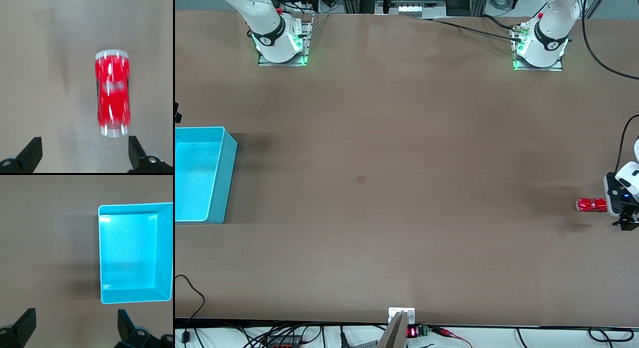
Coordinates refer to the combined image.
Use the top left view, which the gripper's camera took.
lateral and vertical gripper move to the red beetle toy located at (112, 93)	Right: 1.2 inches; up: 2.0 inches
jaw tips to the red beetle toy located at (112, 93) forward along the approach axis	0.3 inches
